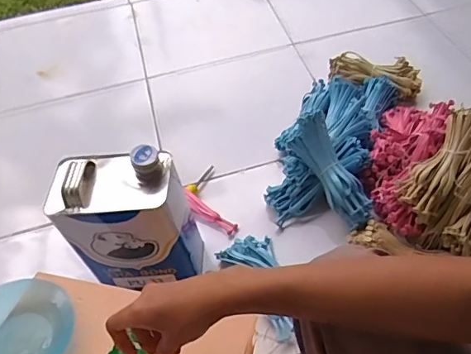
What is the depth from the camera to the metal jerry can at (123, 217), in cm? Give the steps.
Edges: (43, 213), (192, 213)
True size across the line of sight ≈ 23.3 cm
Apparent size = 192 - 43 = 149 px
Focal length ≈ 460 px
Depth = focal length · true size / apparent size = 460 · 23.3 / 149 = 71.9 cm
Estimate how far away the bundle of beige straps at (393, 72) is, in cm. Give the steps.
Edges: (329, 59), (421, 88)
True size across the line of sight ≈ 22.8 cm
Apparent size = √((421 - 329)² + (88 - 59)²) = 96 px
Depth = focal length · true size / apparent size = 460 · 22.8 / 96 = 109.2 cm
